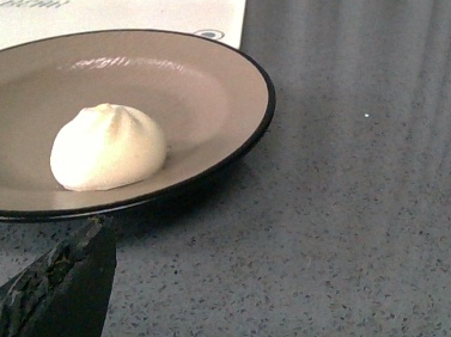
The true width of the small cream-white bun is 58 millimetres.
